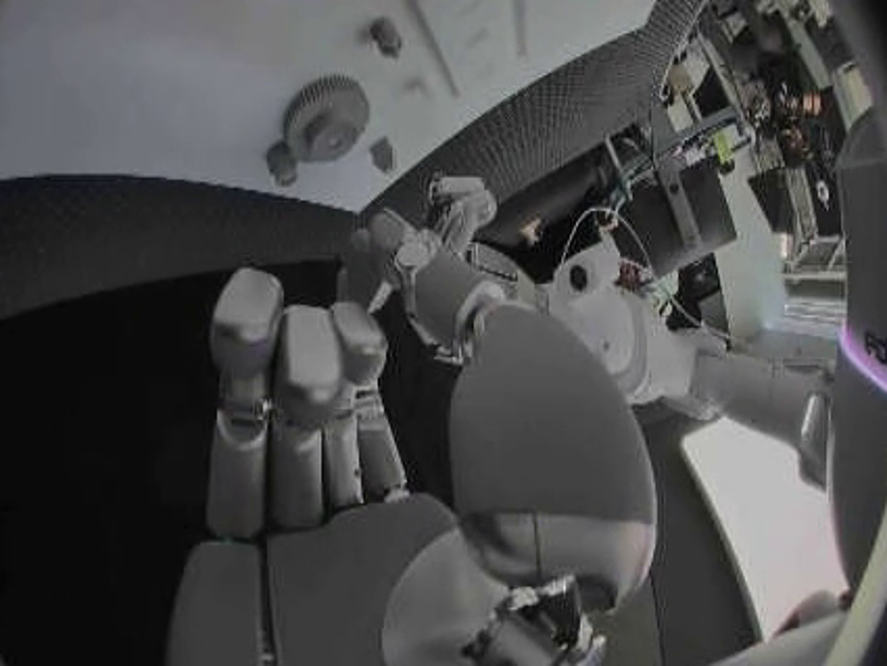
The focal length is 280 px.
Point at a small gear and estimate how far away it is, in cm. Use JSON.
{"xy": [324, 122], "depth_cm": 15.4}
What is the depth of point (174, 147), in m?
0.116
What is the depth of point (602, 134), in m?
0.462
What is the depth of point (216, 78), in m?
0.101
